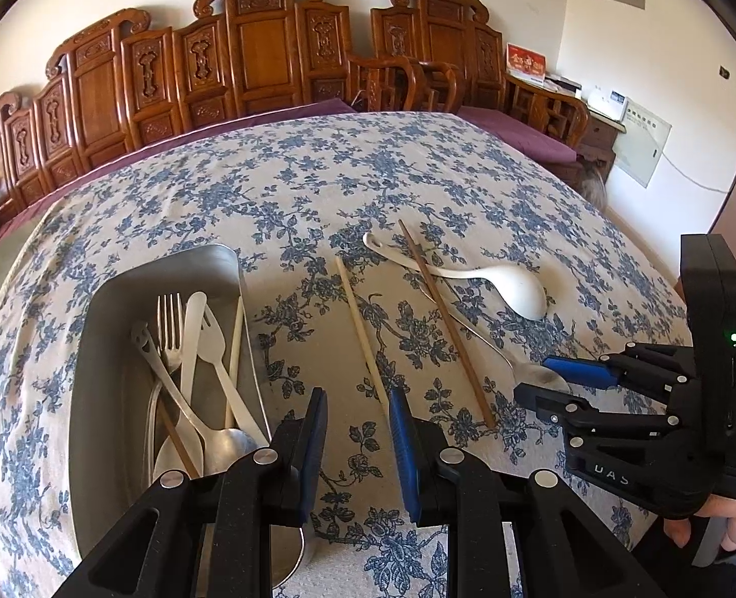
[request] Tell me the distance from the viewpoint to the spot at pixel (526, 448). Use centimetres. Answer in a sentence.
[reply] The range from the camera to the spot at pixel (526, 448) is 16.5 centimetres.
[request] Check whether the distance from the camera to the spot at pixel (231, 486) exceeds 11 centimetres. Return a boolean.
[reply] false
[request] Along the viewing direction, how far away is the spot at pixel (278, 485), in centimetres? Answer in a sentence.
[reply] The spot at pixel (278, 485) appears at a camera distance of 6.4 centimetres.
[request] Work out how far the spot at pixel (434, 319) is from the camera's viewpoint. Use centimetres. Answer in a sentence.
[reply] The spot at pixel (434, 319) lies at roughly 23.2 centimetres from the camera.
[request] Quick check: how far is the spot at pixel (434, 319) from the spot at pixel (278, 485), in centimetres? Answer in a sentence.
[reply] The vector from the spot at pixel (434, 319) to the spot at pixel (278, 485) has a length of 18.5 centimetres.
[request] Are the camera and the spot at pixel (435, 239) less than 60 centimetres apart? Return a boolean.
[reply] true
